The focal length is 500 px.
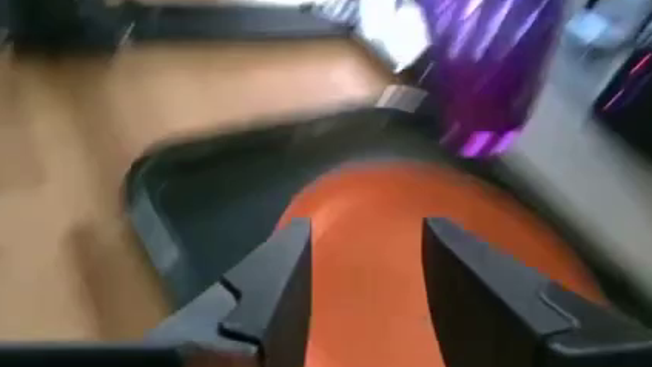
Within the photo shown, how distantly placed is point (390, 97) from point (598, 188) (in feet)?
7.881

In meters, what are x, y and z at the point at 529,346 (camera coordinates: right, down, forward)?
(0.025, 0.020, 0.063)

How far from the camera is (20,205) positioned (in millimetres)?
350

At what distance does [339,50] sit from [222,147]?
0.310 meters

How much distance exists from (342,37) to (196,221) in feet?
1.389

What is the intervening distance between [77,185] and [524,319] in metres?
0.380

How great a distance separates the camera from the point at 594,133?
10.073ft

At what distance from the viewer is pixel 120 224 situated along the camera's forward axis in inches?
14.39

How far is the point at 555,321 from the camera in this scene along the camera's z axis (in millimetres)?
64

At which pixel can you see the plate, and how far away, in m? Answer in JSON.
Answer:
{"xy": [375, 258], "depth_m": 0.402}

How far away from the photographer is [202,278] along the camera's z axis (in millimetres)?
351

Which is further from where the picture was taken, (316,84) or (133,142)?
(316,84)

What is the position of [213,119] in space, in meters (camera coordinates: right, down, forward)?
(-0.111, -0.063, 0.489)

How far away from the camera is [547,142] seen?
2.818 m

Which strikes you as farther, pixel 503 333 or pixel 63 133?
pixel 63 133

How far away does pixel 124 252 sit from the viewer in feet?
1.144

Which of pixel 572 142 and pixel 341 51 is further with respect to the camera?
pixel 572 142

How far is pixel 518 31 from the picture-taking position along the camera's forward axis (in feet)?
0.915
